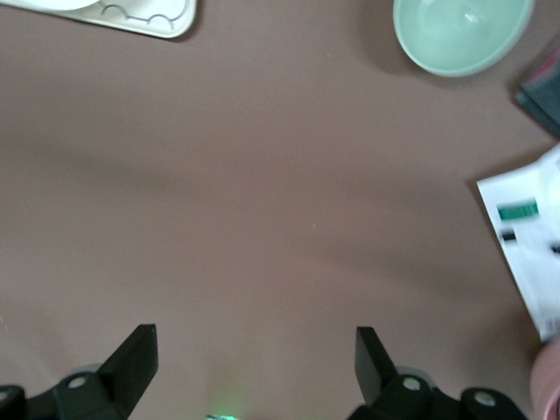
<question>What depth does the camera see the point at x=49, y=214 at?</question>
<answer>503 millimeters</answer>
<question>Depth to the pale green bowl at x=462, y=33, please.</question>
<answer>356 millimeters</answer>
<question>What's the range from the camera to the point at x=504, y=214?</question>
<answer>421 millimeters</answer>
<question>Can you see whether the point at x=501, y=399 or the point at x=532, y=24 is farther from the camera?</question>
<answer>the point at x=532, y=24</answer>
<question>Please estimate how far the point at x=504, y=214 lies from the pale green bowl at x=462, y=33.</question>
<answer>222 millimeters</answer>
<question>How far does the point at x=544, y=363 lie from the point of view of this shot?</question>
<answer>440 millimeters</answer>
